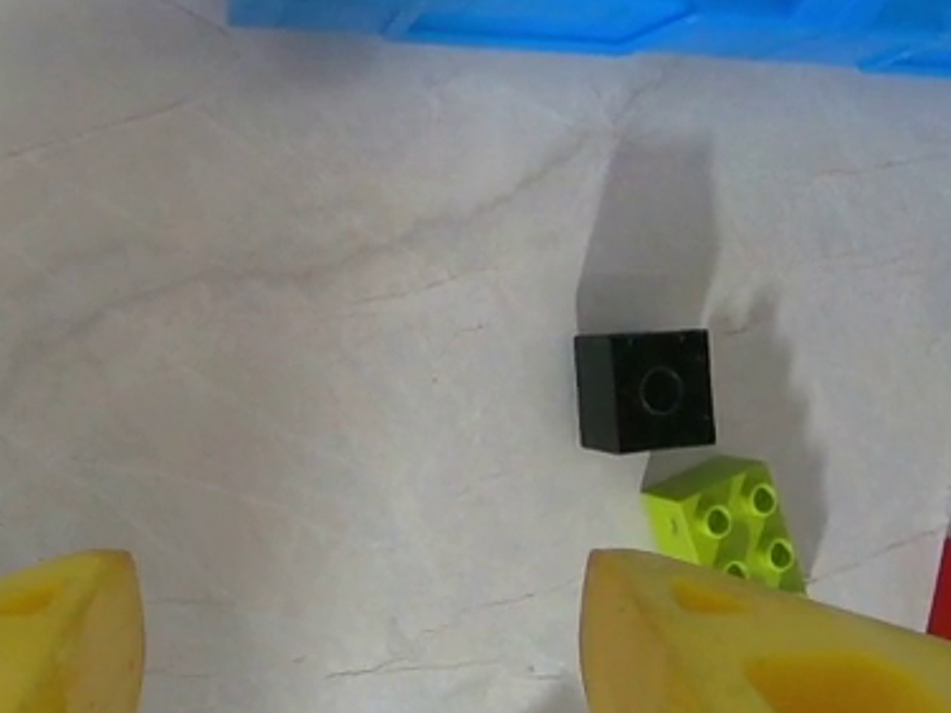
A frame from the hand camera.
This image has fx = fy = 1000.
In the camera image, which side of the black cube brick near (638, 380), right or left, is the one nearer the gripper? left
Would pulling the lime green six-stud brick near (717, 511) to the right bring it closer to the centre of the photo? no
